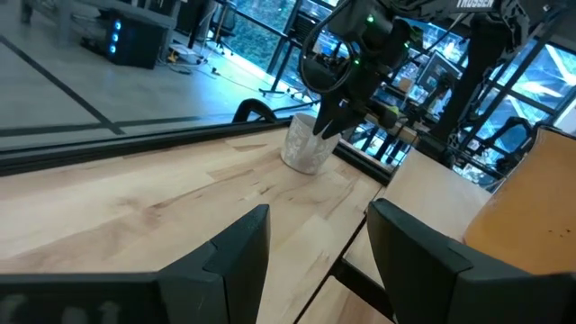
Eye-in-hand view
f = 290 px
(1) Looking from the camera, how much further away is the spot at (268, 93) than the spot at (561, 168)?
Solution: ~3.7 m.
(2) Range to the spot at (188, 115)?
Solution: ~2.4 m.
(3) How far is the spot at (19, 174) from me, looking through this camera?
Solution: ~0.3 m.
(4) Measure how far the spot at (274, 28) and the spot at (188, 115) are from each other.
Solution: ~2.3 m.
(5) Depth check: which is nearer the camera, the spot at (274, 28) or the spot at (76, 173)?
Solution: The spot at (76, 173).
(6) What's the range from the camera to the spot at (73, 78)?
Solution: ~2.1 m.
(7) Distance, the spot at (268, 93) to the spot at (19, 174)?
Solution: ~3.7 m.
